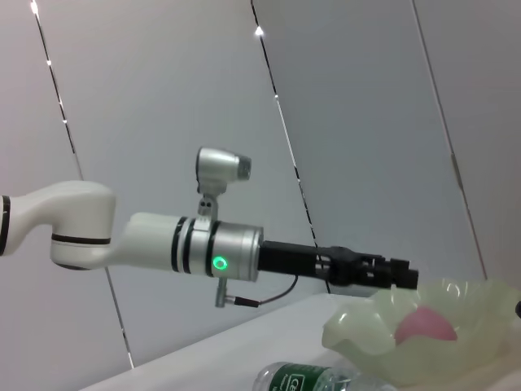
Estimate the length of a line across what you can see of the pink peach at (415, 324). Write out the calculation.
Physical span ~ 5.2 cm
Edge pixels: (398, 326), (448, 322)
Span in the image = sqrt((448 - 398)**2 + (326 - 322)**2) = 50 px
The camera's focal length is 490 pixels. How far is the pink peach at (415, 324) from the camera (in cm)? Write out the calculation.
Distance = focal length * physical span / span in the image = 490 * 5.2 / 50 = 51.0 cm
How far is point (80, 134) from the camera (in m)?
0.839
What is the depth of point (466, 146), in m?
0.618
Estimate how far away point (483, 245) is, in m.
0.633
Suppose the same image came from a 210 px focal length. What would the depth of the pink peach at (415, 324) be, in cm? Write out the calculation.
Distance = focal length * physical span / span in the image = 210 * 5.2 / 50 = 21.8 cm
